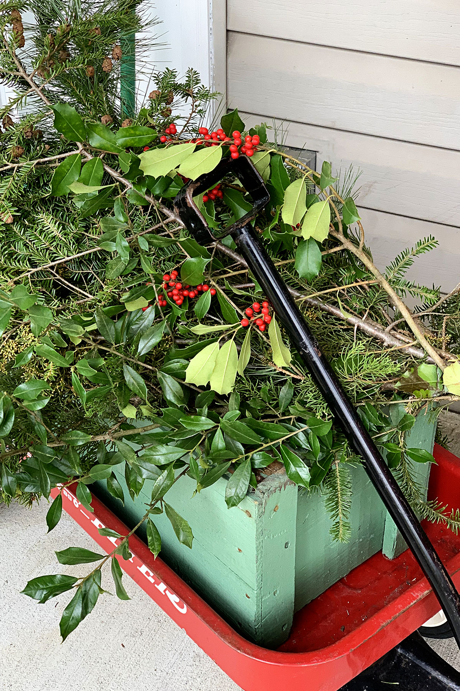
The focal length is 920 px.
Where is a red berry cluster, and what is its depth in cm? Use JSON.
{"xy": [180, 290], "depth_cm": 117.7}
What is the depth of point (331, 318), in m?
1.228
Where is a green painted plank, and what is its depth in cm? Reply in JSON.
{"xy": [418, 474], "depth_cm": 132.2}
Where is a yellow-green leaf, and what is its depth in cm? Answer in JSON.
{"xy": [164, 159], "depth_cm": 107.5}
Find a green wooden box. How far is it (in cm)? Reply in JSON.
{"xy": [270, 541], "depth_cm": 114.2}
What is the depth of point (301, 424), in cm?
116.0
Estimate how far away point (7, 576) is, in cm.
171.4
